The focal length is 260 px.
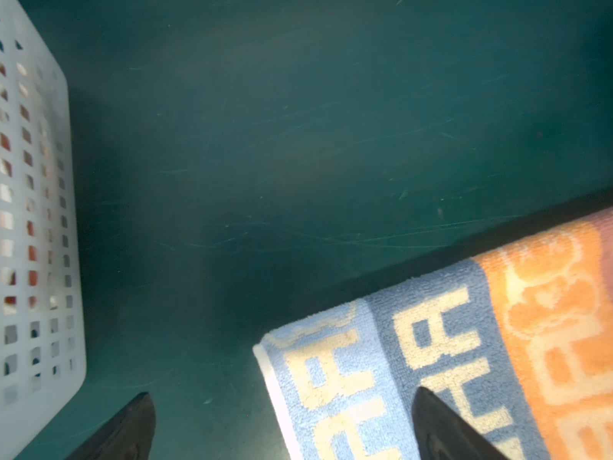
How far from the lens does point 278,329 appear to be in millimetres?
142

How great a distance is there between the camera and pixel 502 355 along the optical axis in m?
0.14

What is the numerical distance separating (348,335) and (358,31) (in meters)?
0.17

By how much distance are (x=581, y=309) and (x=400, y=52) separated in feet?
0.55

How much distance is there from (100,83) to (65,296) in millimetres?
130

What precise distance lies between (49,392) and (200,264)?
93mm

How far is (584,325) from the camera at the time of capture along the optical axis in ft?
0.49

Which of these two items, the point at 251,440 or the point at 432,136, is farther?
the point at 432,136

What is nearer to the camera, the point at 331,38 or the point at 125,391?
the point at 125,391

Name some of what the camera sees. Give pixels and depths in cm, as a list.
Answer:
- cloth [475, 358]: 14.3 cm

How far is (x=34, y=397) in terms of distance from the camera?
0.10 meters

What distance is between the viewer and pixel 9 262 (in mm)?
98

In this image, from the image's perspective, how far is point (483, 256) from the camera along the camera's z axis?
0.15 meters

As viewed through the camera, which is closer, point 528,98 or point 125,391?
point 125,391

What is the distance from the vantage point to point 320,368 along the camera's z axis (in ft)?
0.44

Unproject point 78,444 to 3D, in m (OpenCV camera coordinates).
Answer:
(-0.135, 0.119, 0.136)

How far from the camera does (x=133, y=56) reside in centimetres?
16.5

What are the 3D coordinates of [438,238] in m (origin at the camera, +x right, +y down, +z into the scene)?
(0.077, 0.005, 0.160)
